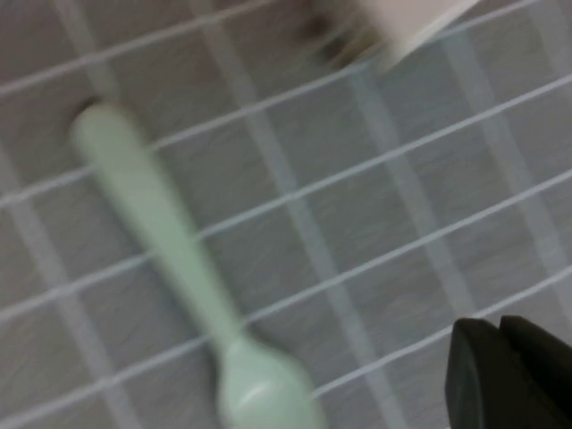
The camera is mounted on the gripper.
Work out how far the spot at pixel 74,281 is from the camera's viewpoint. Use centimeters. 21.2 cm
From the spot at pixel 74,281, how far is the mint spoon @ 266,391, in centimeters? 8.9 cm
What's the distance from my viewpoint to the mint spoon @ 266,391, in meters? 0.222 m
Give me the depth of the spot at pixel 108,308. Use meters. 0.214 m
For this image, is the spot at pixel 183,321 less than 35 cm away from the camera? yes
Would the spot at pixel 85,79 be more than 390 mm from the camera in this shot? no
